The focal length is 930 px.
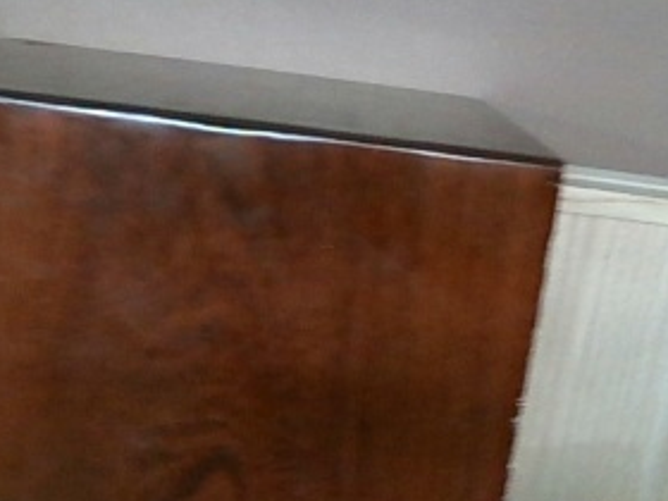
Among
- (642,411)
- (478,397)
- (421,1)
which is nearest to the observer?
(478,397)

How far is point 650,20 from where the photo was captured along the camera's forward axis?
19.15 inches

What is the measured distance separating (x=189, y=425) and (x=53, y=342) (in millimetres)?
53

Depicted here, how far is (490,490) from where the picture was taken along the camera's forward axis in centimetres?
32.5

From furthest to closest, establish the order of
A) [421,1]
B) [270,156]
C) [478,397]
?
[421,1], [478,397], [270,156]

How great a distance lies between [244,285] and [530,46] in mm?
259

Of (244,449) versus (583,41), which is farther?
(583,41)

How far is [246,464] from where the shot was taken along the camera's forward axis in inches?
12.69

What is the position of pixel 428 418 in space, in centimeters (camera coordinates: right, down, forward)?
(3.2, 5.6, 31.8)

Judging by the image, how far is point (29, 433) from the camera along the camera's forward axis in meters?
0.32

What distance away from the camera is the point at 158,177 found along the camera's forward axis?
29.7cm

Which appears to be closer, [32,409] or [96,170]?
[96,170]

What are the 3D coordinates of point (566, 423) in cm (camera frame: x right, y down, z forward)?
(10.3, 7.6, 41.5)

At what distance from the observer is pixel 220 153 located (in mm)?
295

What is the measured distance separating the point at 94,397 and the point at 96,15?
250 millimetres

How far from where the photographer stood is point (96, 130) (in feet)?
0.96

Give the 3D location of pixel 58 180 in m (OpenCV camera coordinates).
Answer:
(-0.089, -0.023, 0.297)

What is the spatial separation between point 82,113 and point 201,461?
124mm

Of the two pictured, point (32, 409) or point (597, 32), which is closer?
point (32, 409)

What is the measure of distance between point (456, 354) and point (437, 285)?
0.98 inches

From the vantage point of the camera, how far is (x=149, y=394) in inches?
12.44

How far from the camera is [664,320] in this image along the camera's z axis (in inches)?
15.92

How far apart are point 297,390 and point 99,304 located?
72mm
